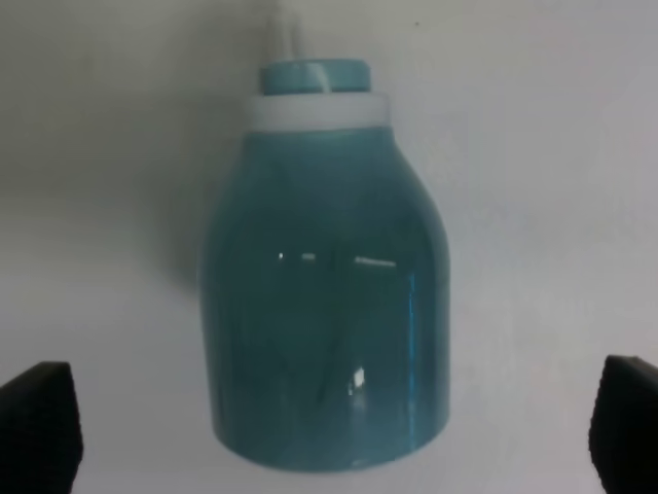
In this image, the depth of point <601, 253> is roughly 22 cm.
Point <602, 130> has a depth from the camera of 21 cm.
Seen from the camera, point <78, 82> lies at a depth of 20 cm.
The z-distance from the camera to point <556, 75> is 21 cm.
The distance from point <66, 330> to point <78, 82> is 8 cm.
